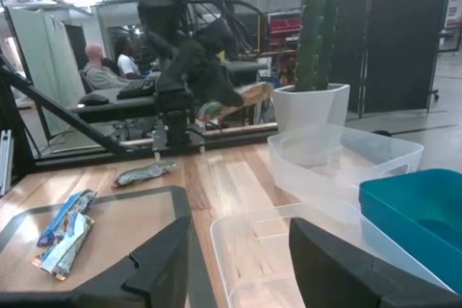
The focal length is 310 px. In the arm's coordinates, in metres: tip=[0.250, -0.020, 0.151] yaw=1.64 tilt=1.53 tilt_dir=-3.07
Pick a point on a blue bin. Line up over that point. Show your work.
Blue bin: at (449, 217)
Spot straight below the gripper: below the picture
Error right in the picture ≈ 0.275 m
Error up in the picture ≈ 0.244 m
Picture right, in the arm's axes = (cos(yaw), sin(yaw)) = (cos(1.64), sin(1.64)) = (-0.069, 0.998)
Picture up, in the arm's axes = (-sin(yaw), cos(yaw)) = (-0.998, -0.069)
Move = error right * picture right + error up * picture up = 0.275 * (-0.069, 0.998) + 0.244 * (-0.998, -0.069) = (-0.262, 0.258) m
New position = tip + move = (0.250, -0.020) + (-0.262, 0.258) = (-0.012, 0.238) m
Distance to move = sqrt((-0.262)^2 + 0.258^2) = 0.368 m
Lined up before moving (within 0.02 m)? 0.368 >= 0.02, so no
